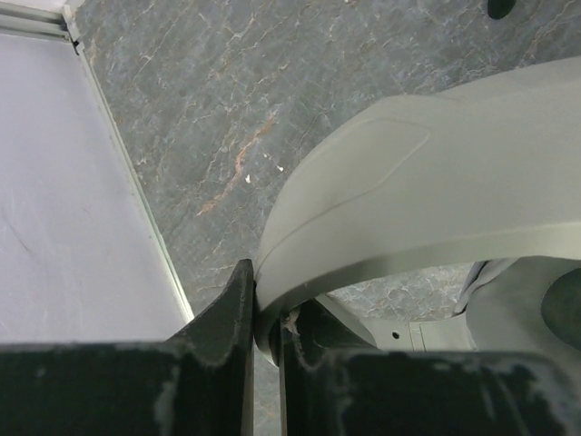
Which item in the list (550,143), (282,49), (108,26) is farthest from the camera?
(108,26)

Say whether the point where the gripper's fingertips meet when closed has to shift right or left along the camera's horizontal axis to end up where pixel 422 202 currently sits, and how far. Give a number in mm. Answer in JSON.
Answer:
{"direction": "right", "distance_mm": 32}

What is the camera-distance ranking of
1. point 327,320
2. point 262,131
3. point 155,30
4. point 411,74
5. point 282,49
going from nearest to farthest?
point 327,320
point 411,74
point 282,49
point 262,131
point 155,30

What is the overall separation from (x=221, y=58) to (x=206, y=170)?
0.444 ft

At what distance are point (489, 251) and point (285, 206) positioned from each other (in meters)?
0.049

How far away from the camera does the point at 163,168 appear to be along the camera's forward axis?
0.532 meters

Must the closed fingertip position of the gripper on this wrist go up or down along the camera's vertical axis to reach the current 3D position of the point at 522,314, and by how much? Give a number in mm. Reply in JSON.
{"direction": "down", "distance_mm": 24}

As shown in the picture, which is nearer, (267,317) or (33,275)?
(267,317)

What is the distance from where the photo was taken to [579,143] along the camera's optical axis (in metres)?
0.062

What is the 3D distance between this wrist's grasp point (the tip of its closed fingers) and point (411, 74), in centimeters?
28.2

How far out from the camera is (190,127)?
493mm

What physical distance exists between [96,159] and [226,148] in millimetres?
265

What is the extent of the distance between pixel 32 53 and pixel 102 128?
0.463 feet

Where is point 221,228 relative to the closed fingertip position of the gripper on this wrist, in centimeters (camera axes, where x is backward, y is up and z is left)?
(-36.0, 0.5, 8.3)

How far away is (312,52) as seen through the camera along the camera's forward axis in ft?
1.296

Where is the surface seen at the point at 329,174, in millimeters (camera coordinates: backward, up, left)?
(-88, 10, -9)

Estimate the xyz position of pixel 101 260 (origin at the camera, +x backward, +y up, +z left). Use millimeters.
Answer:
(-567, -63, 281)

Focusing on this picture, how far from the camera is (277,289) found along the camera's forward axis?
9.1 cm

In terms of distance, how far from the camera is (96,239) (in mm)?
571

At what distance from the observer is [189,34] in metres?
0.459

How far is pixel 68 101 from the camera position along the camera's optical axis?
1.940 ft

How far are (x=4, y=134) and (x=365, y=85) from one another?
470 millimetres

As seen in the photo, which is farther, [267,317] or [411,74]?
[411,74]

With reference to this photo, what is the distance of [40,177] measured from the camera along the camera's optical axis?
0.526 meters

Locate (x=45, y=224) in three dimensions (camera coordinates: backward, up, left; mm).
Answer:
(-515, -9, 333)

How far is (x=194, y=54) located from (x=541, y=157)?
0.466m

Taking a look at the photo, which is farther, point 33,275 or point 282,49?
point 33,275
